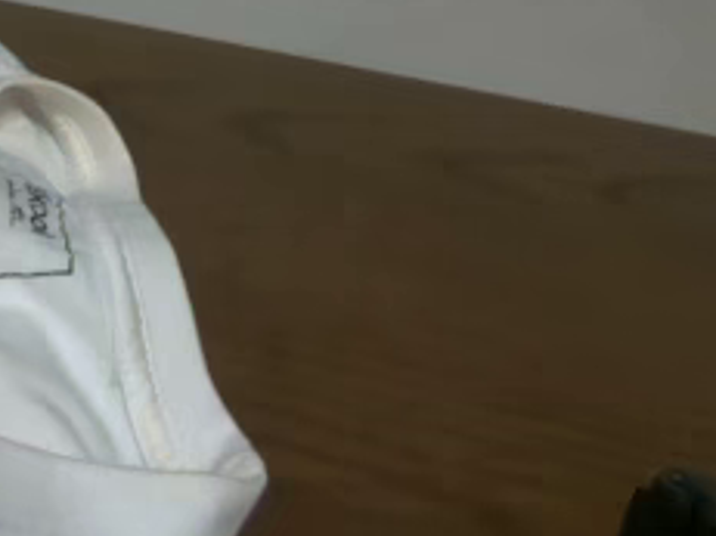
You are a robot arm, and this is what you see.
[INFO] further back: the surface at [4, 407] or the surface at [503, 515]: The surface at [503, 515]
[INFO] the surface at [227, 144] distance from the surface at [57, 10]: 16.2cm
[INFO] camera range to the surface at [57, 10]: 57.5cm
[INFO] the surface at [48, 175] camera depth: 27.2cm
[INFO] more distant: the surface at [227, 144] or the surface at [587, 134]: The surface at [587, 134]
